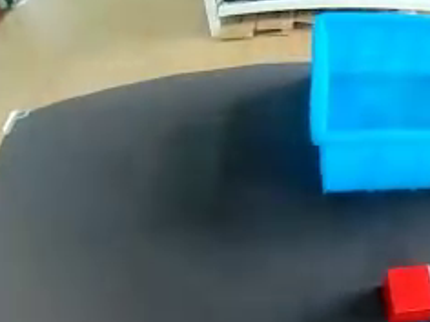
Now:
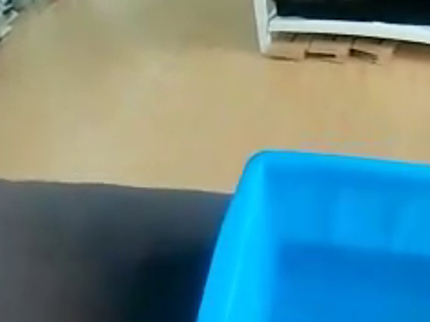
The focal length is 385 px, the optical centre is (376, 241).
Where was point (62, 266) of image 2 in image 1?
[159, 122]
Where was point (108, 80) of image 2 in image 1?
[71, 85]
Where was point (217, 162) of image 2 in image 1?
hidden
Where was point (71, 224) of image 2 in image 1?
[159, 100]
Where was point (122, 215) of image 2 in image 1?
[203, 86]
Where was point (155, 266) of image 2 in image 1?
[240, 104]
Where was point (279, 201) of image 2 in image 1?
[329, 41]
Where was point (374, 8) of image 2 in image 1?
out of view
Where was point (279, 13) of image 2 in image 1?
out of view
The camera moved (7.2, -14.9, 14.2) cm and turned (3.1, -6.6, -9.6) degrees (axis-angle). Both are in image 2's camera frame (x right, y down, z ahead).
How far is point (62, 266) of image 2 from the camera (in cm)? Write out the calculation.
In image 1: (159, 122)
Lens distortion: too large to triangulate
Depth by eye ≈ 20.9 cm
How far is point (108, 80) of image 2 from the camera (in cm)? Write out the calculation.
In image 1: (71, 85)
Lens distortion: too large to triangulate
Depth by eye ≈ 132.5 cm
